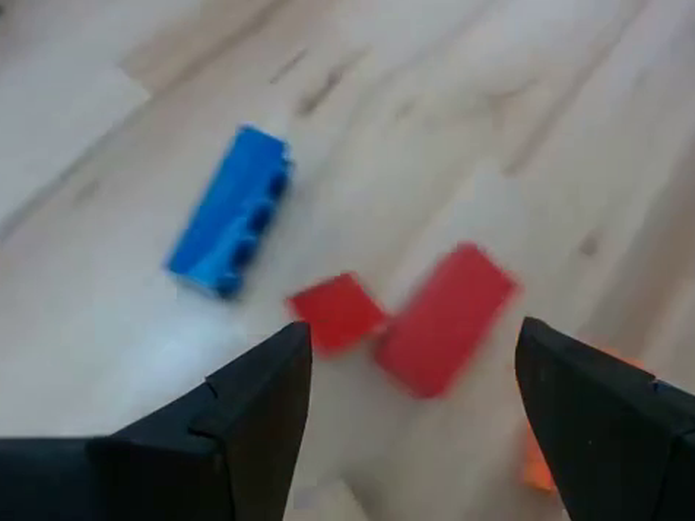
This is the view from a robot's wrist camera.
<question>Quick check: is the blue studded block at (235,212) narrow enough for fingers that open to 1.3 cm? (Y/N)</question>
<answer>N</answer>
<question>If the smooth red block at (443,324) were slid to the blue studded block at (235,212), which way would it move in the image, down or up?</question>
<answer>Up</answer>
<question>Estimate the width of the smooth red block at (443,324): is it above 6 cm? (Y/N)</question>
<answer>N</answer>
